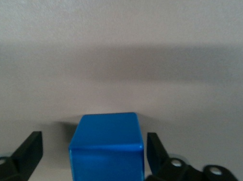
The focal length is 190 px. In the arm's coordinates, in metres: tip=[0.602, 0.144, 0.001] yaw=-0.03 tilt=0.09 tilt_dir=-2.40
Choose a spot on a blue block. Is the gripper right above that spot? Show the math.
Blue block: pixel (105, 148)
Going straight down, the gripper lands at: (96, 137)
Gap right in the picture: about 0.012 m
Gap up in the picture: about 0.016 m (measured in the arm's xy plane; from this camera angle, the point appears below the landing spot)
Picture right, in the arm's axes = (cos(yaw), sin(yaw)) = (cos(-0.03), sin(-0.03)) = (1.000, -0.030)
Picture up, in the arm's axes = (-sin(yaw), cos(yaw)) = (0.030, 1.000)
Move = gap right * picture right + gap up * picture up = 0.012 * (1.000, -0.030) + 0.016 * (0.030, 1.000) = (0.012, 0.016) m
Goal = tip + move = (0.602, 0.144) + (0.012, 0.016) = (0.614, 0.160) m
Length of the move = sqrt(0.012^2 + 0.016^2) = 0.02000 m
Lined up (within 0.02 m)? 0.02000 >= 0.02, so no
